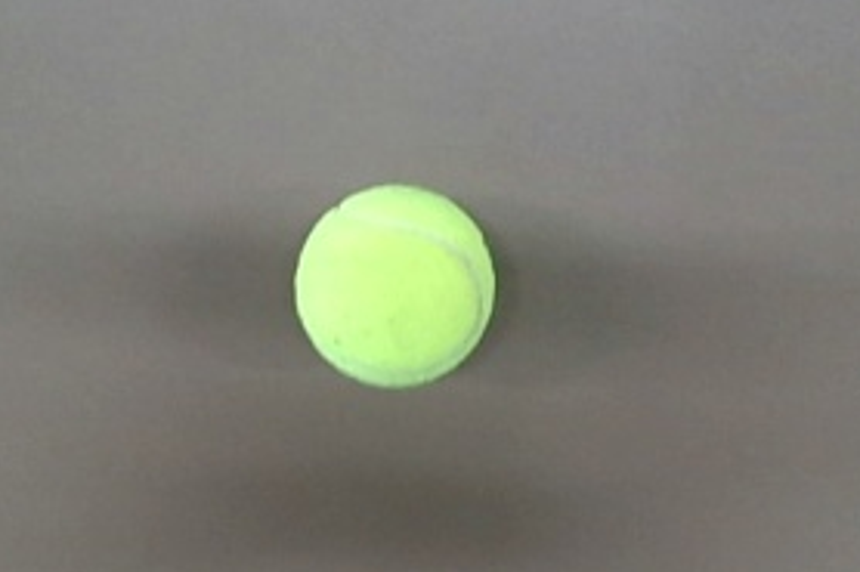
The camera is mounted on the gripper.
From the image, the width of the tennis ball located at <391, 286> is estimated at 6.4cm.
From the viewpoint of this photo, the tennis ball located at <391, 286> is 37.4cm away.
